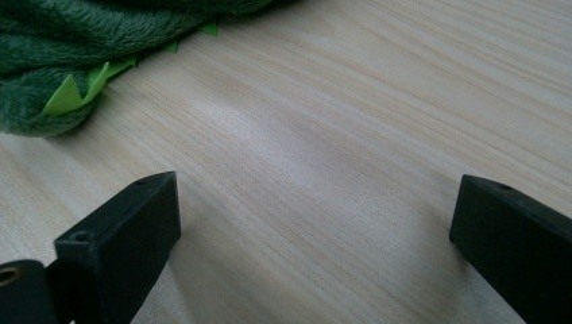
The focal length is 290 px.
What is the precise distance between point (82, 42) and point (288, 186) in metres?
0.100

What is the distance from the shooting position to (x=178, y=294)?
0.092 m

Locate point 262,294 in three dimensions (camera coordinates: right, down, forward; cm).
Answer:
(-0.7, 4.2, 9.2)

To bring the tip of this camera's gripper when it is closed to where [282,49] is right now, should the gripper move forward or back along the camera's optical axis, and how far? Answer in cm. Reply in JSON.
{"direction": "forward", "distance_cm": 2.8}

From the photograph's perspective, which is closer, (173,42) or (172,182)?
(172,182)

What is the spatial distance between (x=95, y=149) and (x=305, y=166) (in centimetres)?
8.4

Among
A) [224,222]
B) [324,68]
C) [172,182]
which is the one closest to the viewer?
[172,182]

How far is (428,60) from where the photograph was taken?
5.40 inches

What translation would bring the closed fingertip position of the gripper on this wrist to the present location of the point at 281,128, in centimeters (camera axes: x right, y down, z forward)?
(-1.1, -2.0, 0.8)

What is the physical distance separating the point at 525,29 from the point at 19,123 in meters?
0.220

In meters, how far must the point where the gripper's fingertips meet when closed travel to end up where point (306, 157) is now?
0.008

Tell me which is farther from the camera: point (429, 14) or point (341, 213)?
point (429, 14)

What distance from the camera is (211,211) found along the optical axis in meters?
0.104

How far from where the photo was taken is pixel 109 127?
4.75 inches

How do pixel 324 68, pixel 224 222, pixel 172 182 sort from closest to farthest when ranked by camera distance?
pixel 172 182, pixel 224 222, pixel 324 68

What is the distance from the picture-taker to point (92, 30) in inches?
4.46

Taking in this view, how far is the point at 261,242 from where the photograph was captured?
9.9 centimetres

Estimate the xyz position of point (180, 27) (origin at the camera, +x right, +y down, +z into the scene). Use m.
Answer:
(-0.048, -0.062, 0.134)

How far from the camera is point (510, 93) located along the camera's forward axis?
12.8 cm

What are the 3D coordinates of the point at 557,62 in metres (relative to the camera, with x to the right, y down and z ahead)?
(0.126, -0.046, 0.136)

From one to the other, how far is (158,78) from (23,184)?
0.215 feet

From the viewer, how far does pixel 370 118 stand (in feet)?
0.401

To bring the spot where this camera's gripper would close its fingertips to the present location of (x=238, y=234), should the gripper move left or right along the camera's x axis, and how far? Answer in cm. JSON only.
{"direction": "left", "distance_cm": 2.5}

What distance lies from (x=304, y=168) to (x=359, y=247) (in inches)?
1.36

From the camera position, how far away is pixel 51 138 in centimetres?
11.8

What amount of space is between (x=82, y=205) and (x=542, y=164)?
0.568 feet

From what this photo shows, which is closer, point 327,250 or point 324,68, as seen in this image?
point 327,250
